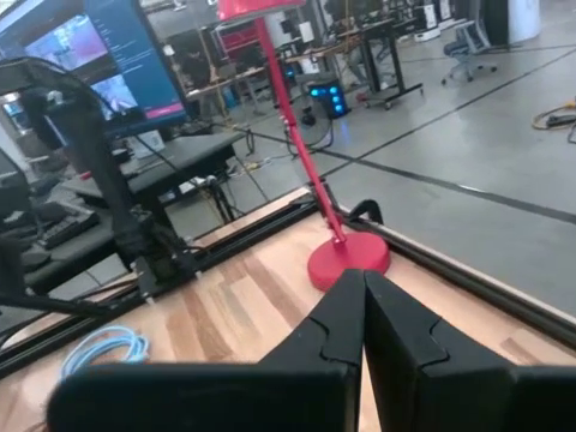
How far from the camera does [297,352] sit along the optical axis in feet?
0.202

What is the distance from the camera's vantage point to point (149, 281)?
83.7 cm

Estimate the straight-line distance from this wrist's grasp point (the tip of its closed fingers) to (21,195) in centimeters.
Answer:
53.5

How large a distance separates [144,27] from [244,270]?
631 millimetres

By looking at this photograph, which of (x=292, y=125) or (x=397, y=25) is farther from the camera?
(x=397, y=25)

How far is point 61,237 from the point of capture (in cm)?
112.1

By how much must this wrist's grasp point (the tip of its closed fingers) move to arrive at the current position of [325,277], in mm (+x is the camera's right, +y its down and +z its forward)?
(42, 82, 527)

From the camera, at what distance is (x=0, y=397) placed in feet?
2.290

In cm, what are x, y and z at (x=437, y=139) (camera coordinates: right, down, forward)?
(135.4, -69.1, 341.1)

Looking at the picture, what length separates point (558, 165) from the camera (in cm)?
236.6

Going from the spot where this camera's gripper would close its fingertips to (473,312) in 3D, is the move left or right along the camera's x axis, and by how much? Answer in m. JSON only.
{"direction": "right", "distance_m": 0.224}

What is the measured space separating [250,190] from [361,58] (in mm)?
2526

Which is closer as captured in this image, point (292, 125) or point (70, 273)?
point (292, 125)

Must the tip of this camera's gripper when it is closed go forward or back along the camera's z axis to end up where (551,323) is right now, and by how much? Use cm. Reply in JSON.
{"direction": "forward", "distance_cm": 31.2}

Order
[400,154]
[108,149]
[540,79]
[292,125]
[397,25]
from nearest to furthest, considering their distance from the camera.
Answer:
[292,125]
[108,149]
[400,154]
[540,79]
[397,25]

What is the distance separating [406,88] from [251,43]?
7.427 ft

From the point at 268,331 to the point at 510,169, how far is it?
2.524 m

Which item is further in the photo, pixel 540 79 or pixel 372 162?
pixel 540 79

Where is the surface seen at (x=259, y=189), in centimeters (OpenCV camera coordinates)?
(-25.4, -25.1, 368.0)

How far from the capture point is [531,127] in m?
2.973

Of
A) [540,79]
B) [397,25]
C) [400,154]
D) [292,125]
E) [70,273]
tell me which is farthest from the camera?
[397,25]

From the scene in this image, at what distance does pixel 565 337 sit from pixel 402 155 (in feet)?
10.263

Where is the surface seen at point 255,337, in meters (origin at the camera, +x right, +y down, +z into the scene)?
(-0.050, 0.188, 0.605)

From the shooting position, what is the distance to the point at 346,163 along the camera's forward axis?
3.647 meters

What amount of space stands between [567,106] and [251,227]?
325.3 centimetres

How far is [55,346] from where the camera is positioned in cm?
77.1

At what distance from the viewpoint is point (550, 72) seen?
3.996 metres
